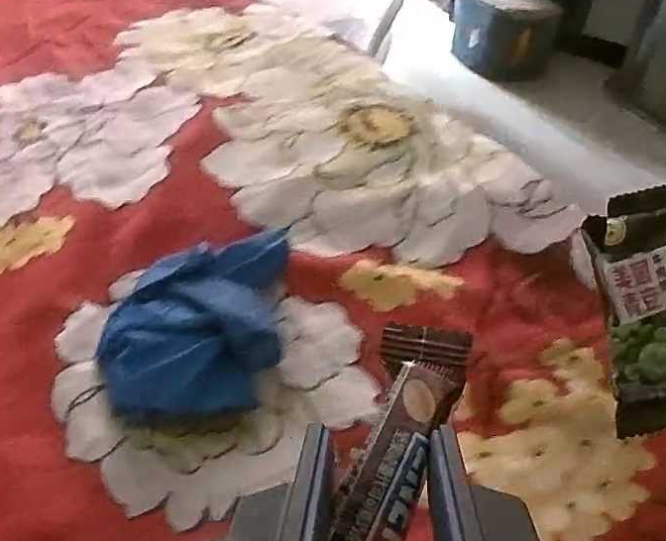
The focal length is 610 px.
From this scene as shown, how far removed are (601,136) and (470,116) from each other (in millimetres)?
392

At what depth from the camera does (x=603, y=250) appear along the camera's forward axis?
0.183 meters

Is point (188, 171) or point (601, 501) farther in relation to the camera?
point (188, 171)

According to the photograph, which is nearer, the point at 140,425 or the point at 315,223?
the point at 140,425

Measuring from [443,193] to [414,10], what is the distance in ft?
6.461

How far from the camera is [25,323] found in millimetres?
208

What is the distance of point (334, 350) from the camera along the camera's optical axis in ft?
0.706

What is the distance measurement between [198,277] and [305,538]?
0.446ft

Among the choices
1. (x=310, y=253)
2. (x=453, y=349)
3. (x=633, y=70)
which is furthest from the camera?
(x=633, y=70)

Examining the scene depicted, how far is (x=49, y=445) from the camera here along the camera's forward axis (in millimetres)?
176

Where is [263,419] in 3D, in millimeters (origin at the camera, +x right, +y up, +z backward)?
(-23, -48, -191)

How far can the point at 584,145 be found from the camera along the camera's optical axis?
154.3cm

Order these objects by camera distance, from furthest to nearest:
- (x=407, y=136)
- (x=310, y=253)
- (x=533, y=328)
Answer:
(x=407, y=136)
(x=310, y=253)
(x=533, y=328)

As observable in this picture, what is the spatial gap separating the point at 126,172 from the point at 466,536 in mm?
245

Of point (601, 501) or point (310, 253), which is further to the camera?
point (310, 253)

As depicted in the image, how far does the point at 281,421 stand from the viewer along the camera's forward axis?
0.192 metres

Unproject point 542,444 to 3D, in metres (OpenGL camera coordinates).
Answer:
(0.070, -0.059, -0.192)

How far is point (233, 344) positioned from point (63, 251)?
0.099m

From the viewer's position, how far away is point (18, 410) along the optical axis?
0.183 m

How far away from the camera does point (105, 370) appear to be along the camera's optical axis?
0.185 m

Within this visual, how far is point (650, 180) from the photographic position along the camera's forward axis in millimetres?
1446

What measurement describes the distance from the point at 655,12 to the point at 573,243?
70.15 inches

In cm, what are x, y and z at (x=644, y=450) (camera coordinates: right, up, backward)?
(11.1, -6.4, -19.1)
